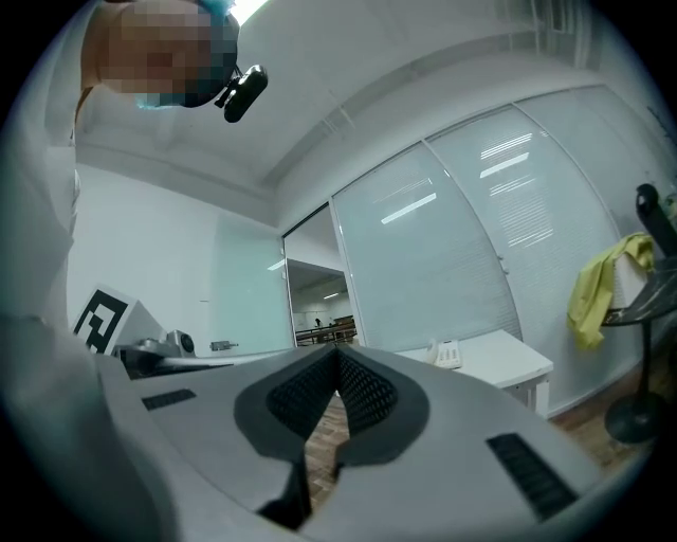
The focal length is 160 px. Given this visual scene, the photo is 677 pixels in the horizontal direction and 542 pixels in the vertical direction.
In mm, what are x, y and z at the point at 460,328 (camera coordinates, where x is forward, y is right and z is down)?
(805, 745, 382)

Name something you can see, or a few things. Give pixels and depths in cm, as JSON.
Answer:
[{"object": "telephone", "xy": [446, 355], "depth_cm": 57.5}]

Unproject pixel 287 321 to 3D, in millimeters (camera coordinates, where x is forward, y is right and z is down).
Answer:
(1667, -570, 606)

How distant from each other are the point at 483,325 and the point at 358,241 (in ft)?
3.58

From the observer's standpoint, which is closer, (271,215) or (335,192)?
(335,192)

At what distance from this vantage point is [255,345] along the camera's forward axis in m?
1.29

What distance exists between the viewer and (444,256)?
0.93 metres

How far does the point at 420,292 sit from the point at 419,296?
0.096 ft

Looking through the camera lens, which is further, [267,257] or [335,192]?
[267,257]

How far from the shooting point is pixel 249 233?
1.70m

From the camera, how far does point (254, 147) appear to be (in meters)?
1.70

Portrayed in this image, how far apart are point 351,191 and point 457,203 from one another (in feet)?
3.10

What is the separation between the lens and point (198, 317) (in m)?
1.01

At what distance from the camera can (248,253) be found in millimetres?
1602

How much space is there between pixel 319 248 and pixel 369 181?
1434 millimetres

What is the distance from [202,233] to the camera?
1.25m

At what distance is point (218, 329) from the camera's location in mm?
1097

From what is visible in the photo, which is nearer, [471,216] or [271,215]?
[471,216]
